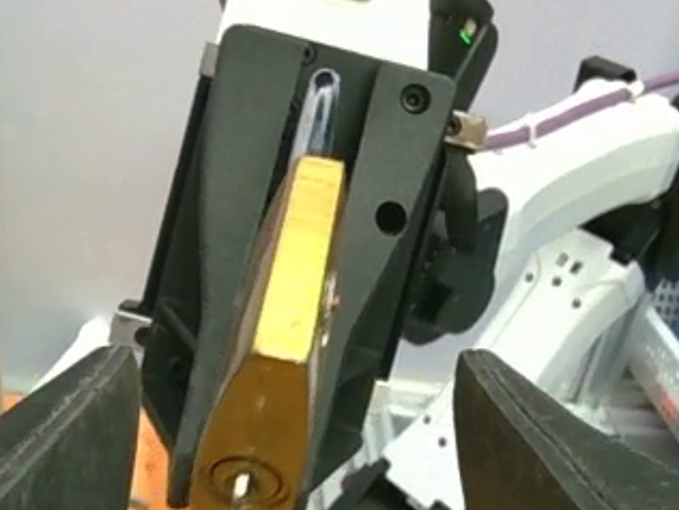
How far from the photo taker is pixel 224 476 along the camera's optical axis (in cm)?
14.5

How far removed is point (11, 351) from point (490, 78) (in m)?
0.502

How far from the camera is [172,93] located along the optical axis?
746 mm

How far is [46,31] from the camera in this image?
0.709m

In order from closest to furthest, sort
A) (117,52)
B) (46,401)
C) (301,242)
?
(46,401)
(301,242)
(117,52)

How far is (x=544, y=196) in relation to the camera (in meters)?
0.467

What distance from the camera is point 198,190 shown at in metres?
0.220

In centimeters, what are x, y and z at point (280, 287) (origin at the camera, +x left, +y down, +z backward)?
(0.9, 0.5, -14.4)

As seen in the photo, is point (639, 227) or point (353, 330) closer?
point (353, 330)

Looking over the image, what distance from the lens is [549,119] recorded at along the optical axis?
48.0cm

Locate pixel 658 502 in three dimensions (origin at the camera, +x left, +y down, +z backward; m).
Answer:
(-0.029, 0.022, -0.086)

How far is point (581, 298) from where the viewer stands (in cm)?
57.1

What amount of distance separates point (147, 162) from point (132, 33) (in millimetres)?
112

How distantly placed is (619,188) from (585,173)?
36mm

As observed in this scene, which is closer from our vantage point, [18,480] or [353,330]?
[18,480]

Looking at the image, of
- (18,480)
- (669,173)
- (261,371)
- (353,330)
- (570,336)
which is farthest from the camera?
(570,336)

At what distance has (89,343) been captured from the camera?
0.830 meters

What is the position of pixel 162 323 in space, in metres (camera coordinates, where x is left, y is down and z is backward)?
(0.047, 0.018, -0.242)

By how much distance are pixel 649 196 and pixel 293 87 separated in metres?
0.361

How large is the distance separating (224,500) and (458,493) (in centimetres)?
43.1

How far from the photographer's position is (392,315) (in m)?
0.243

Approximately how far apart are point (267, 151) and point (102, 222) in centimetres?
60.7

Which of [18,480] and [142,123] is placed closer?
[18,480]
